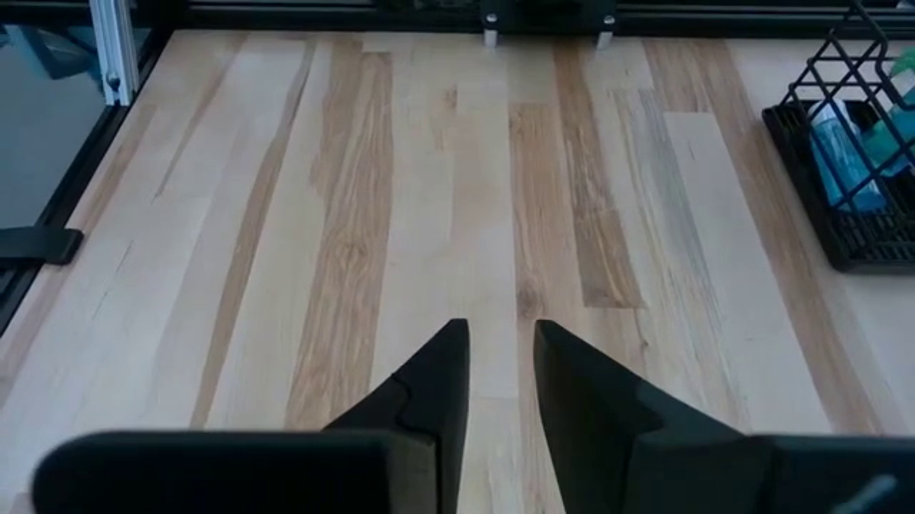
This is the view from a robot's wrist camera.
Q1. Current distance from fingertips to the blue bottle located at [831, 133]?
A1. 35.4 cm

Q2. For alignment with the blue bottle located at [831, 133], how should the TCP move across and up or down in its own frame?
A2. right by 25.7 cm, up by 2.4 cm

